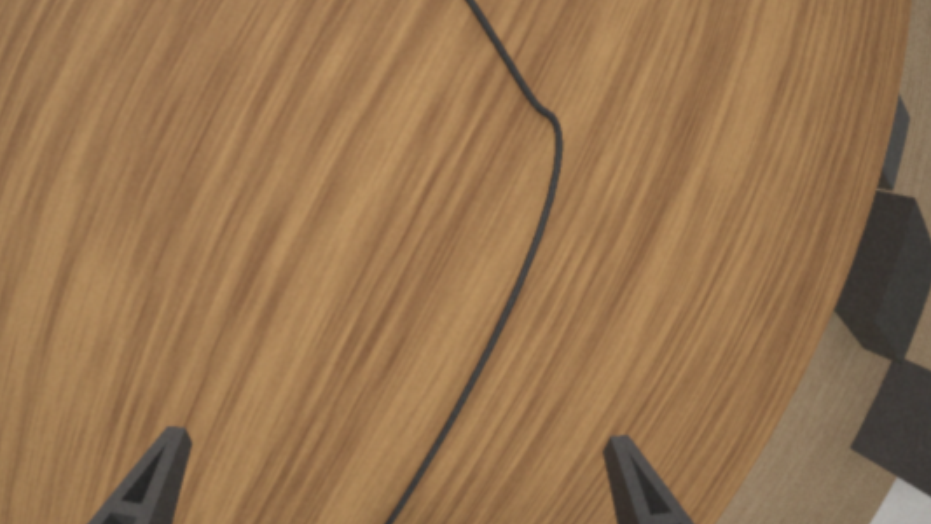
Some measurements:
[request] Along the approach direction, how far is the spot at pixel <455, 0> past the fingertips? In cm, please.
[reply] 15.2 cm
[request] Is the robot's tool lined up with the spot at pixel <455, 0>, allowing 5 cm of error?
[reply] no
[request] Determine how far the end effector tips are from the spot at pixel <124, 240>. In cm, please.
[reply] 13.3 cm
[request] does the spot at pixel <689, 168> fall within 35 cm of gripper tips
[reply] yes
